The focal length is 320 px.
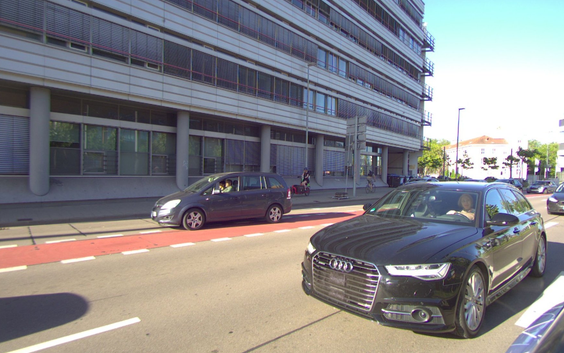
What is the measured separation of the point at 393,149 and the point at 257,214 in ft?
114

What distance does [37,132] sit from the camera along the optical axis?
11.7m

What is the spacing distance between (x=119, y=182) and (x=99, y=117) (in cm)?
284

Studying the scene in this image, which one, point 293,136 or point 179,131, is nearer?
point 179,131

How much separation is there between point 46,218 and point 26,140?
14.3ft

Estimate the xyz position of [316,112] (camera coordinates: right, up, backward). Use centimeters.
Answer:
(255, 448, -2345)

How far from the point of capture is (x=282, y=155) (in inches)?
884

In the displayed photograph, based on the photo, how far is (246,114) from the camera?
730 inches

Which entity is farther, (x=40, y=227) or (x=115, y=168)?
(x=115, y=168)

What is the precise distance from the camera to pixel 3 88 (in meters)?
11.6

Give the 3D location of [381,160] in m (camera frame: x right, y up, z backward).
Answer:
(10.76, 1.67, -34.65)

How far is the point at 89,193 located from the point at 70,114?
10.5ft

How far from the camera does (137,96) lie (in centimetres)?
1396

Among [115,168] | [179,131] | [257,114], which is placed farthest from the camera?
[257,114]

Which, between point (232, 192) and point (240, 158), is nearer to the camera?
point (232, 192)

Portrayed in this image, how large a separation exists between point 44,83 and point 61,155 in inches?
113

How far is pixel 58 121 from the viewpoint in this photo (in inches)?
507

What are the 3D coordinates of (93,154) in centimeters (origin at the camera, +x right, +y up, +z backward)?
(-836, 92, -1402)

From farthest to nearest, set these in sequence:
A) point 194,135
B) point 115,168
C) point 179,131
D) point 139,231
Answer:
point 194,135, point 179,131, point 115,168, point 139,231

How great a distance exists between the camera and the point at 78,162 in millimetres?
13417

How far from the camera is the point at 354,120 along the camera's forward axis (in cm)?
2232

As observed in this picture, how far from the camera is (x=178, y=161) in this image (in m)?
16.1

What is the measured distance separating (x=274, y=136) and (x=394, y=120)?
17.2 metres
